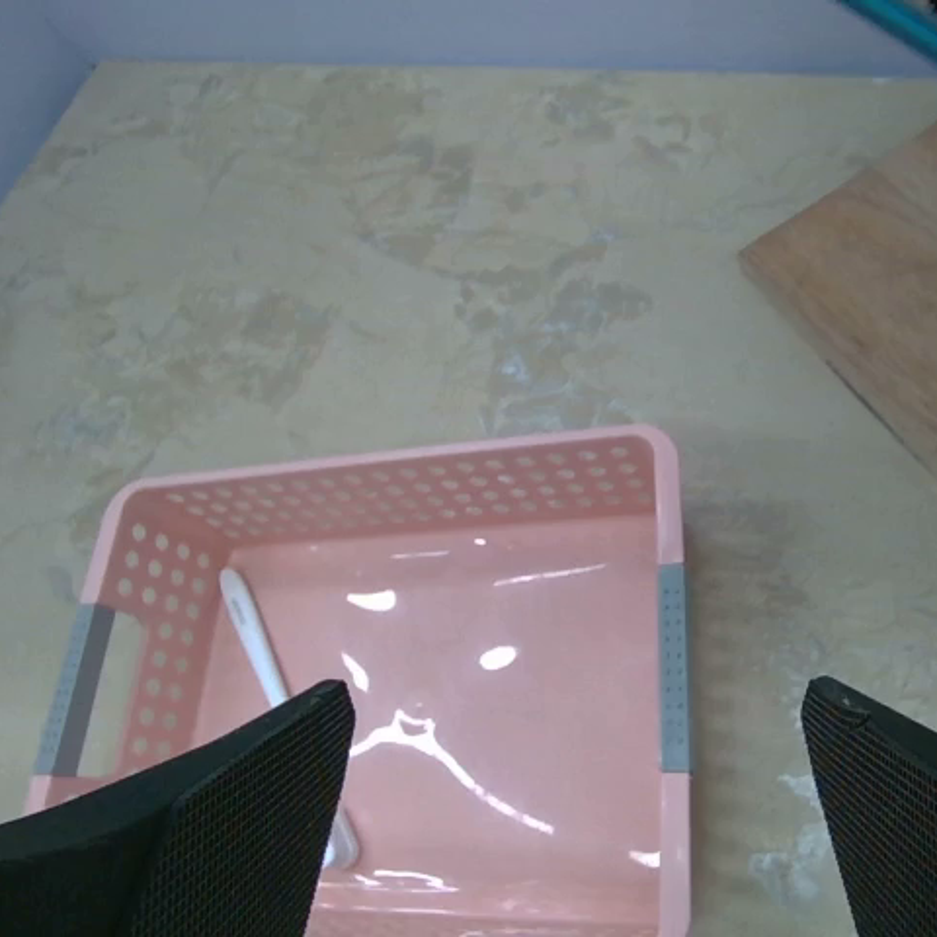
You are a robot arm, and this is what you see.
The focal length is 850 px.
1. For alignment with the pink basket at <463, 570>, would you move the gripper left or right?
left
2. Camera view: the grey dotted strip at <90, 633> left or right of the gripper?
left
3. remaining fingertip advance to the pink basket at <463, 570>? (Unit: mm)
221 millimeters
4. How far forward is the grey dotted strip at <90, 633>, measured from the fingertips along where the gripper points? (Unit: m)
0.169 meters
